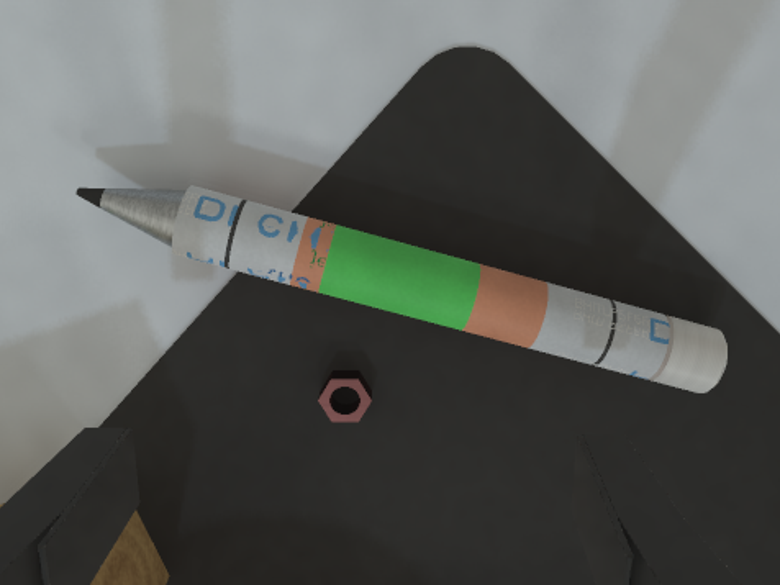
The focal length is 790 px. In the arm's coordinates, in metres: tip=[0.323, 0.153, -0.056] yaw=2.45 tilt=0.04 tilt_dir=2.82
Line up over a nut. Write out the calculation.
Nut: pixel (340, 408)
Going straight down, the gripper lands at: (361, 394)
Offset right in the picture ≈ -0.005 m
Offset up in the picture ≈ -0.004 m
Picture right, in the arm's axes = (cos(yaw), sin(yaw)) = (cos(2.45), sin(2.45)) = (-0.770, 0.638)
Picture up, in the arm's axes = (-sin(yaw), cos(yaw)) = (-0.638, -0.770)
Move = offset right × picture right + offset up × picture up = -0.005 × (-0.770, 0.638) + (-0.004) × (-0.638, -0.770) = (0.006, 0.000) m
Target = tip + move = (0.323, 0.153) + (0.006, 0.000) = (0.329, 0.153) m
Distance to move = √(0.006² + 0.000²) = 0.006 m
Already lined up (within 0.02 m)? 0.006 < 0.02, so yes
